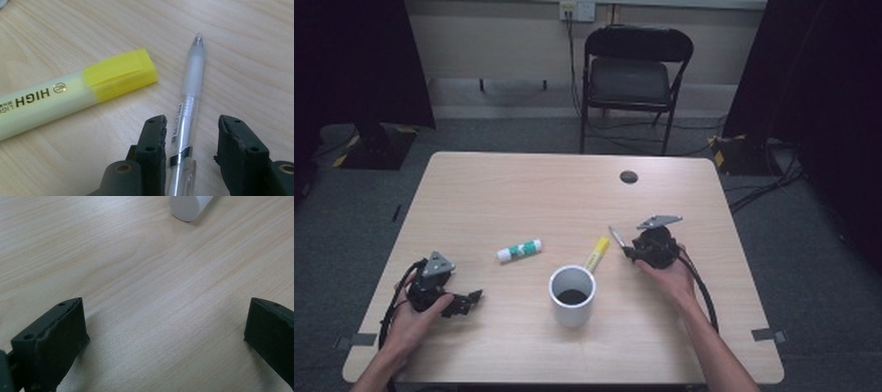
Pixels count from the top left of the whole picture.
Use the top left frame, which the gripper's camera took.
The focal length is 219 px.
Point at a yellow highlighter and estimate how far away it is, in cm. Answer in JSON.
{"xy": [55, 103], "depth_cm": 12.3}
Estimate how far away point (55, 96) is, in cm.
12.4
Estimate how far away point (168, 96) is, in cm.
13.9
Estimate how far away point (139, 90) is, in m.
0.14
